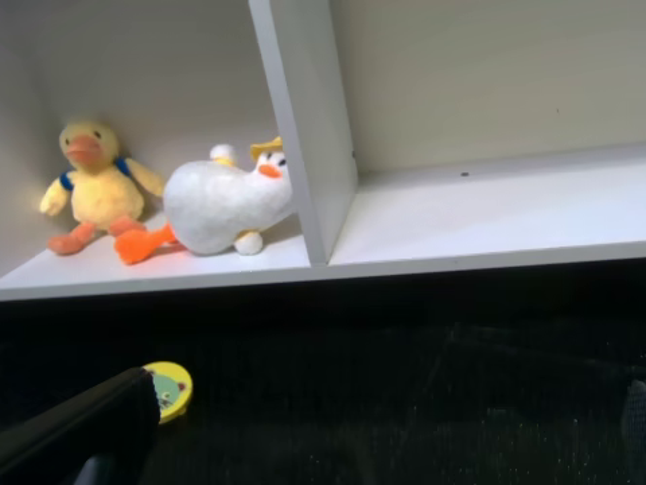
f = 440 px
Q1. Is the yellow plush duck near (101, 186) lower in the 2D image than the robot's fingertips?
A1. No

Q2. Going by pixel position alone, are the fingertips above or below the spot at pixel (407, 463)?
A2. Above

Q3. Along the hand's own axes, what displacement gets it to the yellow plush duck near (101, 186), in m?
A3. Left by 0.264 m, down by 0.077 m, forward by 0.324 m

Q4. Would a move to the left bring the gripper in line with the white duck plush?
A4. Yes

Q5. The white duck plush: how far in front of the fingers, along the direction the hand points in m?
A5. 0.243 m

